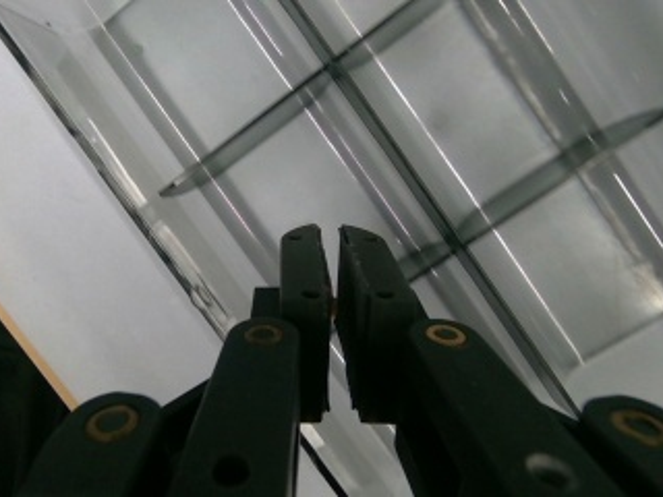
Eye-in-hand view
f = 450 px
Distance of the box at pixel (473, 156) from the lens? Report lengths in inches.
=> 5.5 inches.
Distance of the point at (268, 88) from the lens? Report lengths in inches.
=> 5.4 inches.
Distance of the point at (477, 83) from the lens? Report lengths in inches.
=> 5.4 inches.
